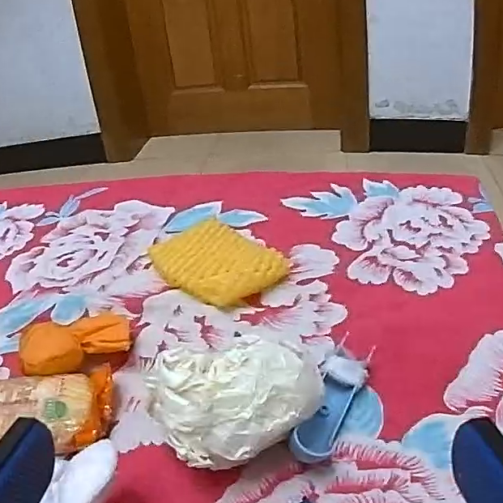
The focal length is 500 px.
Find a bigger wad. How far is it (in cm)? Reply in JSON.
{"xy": [231, 399], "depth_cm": 18.1}
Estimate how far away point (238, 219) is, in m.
0.370
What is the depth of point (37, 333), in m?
0.244
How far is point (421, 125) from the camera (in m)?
1.588
